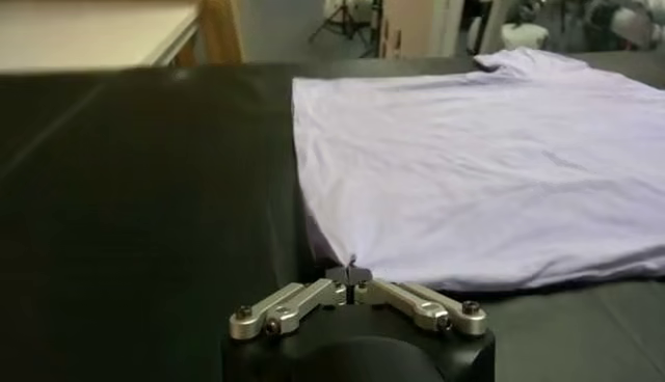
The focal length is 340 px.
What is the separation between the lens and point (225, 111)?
0.483 metres

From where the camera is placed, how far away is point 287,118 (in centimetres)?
46.5

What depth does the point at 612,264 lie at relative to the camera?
292mm

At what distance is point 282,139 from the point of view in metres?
0.432

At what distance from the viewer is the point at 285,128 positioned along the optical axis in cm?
45.0

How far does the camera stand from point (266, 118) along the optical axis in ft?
1.537
